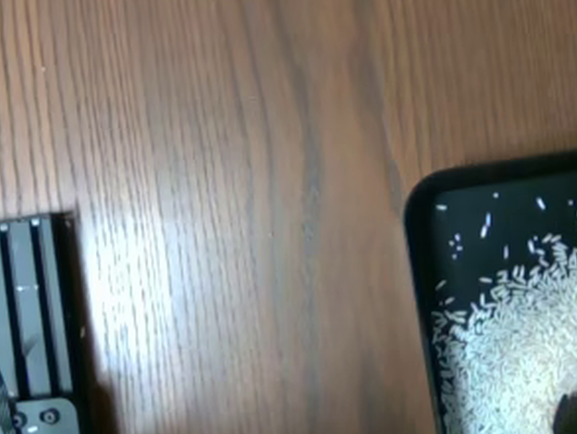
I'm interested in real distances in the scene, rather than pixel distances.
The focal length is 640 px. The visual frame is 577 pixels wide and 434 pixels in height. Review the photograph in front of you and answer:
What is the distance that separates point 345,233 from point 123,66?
16.7cm

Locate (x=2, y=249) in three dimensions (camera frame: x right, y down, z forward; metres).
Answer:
(-0.168, 0.019, 0.369)

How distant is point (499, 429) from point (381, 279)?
10.4 cm

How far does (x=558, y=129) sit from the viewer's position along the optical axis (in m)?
0.36

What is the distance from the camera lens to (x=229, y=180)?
375 millimetres

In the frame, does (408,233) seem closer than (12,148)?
Yes

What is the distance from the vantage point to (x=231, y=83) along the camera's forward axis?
1.229ft

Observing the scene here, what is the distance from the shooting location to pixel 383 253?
1.206ft

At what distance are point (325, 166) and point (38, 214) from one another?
177 millimetres

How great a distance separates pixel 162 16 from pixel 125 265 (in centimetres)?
15.1

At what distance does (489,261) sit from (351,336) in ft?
0.29

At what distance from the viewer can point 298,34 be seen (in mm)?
371

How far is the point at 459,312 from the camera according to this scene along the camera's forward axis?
0.36 metres

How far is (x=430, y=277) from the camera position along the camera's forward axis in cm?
36.2

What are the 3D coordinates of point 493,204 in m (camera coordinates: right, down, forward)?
(0.113, -0.007, 0.359)

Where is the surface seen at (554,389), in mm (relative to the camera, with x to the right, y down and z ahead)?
(145, 94, 356)

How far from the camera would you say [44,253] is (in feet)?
1.21

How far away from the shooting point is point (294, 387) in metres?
0.37

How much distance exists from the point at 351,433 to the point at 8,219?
23.6cm
